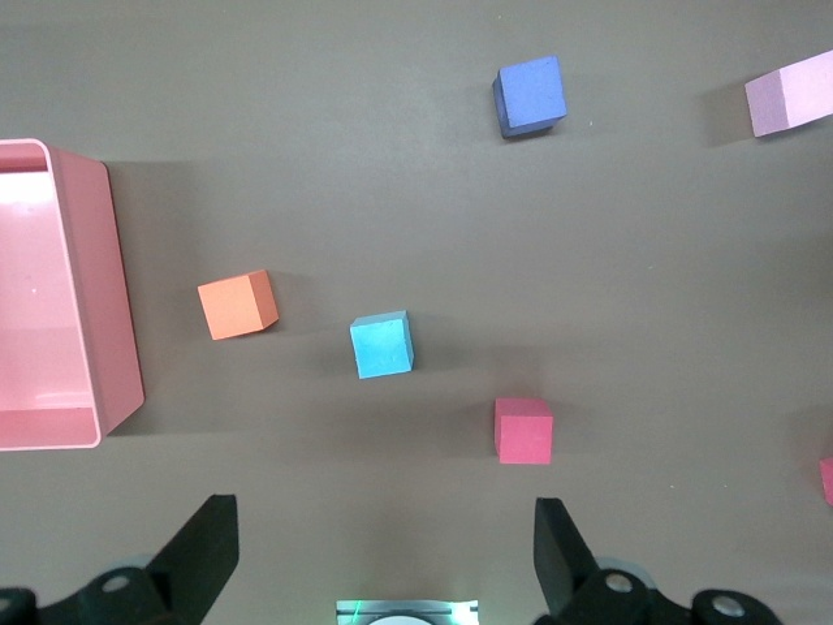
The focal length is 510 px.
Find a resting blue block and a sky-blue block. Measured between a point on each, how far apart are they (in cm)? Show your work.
Resting blue block: pixel (527, 87), depth ≈ 50.0 cm
Sky-blue block: pixel (383, 348), depth ≈ 54.9 cm
Gap across the image ≈ 30.1 cm
Depth gap = 54.9 − 50.0 = 4.9 cm
Straight-line distance = √(gap across the image² + depth gap²) = √(30.1² + 4.9²) = 30.5 cm
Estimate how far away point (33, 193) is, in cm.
58.9
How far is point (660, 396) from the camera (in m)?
0.62
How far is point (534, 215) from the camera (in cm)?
58.2
